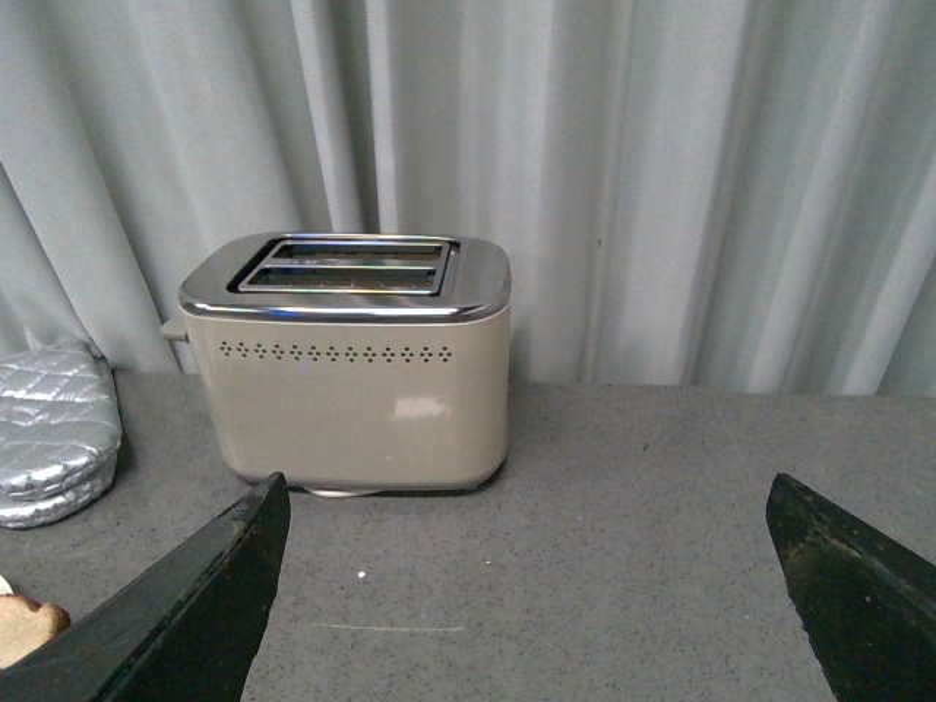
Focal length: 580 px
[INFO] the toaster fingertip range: 33 centimetres
